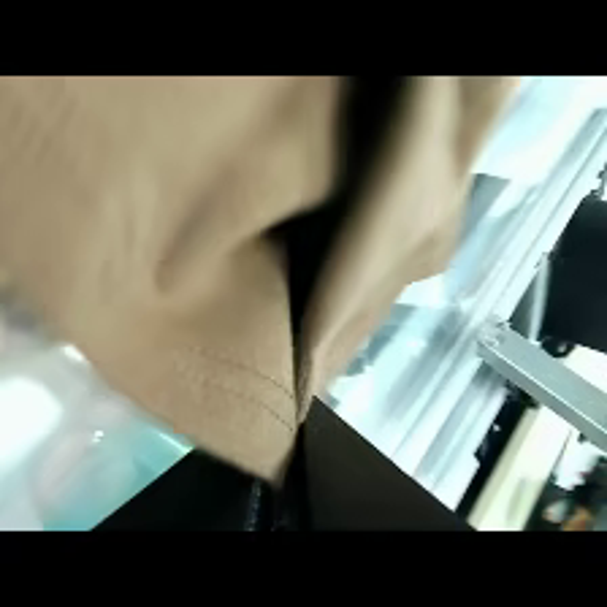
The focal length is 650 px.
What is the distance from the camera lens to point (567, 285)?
587 millimetres

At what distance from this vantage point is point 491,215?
45.7 centimetres

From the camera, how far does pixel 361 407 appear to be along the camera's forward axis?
384 mm

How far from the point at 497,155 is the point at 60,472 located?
370 millimetres

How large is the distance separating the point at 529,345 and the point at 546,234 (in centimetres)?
12.2

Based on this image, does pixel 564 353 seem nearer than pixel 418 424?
No

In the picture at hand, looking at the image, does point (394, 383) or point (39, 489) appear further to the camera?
point (394, 383)

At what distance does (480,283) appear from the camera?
49.1 centimetres

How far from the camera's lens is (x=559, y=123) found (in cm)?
51.8

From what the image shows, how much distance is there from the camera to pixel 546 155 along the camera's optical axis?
20.28 inches

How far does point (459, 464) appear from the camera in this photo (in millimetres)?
582

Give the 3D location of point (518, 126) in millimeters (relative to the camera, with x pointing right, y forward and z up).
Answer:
(171, 471, 136)

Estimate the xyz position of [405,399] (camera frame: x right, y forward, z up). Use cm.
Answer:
(8.3, 44.1, -5.8)

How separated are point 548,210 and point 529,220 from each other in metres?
0.035

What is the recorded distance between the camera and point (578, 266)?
57.2cm

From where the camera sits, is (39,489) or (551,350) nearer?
(39,489)

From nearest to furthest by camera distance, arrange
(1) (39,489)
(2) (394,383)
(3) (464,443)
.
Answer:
(1) (39,489) → (2) (394,383) → (3) (464,443)

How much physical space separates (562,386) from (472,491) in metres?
0.259

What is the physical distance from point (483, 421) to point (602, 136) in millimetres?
305

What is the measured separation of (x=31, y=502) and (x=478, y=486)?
0.564 metres

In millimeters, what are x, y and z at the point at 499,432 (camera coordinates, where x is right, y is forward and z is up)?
(218, 653, -119)

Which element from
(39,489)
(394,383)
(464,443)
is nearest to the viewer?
(39,489)

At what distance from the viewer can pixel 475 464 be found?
0.625m
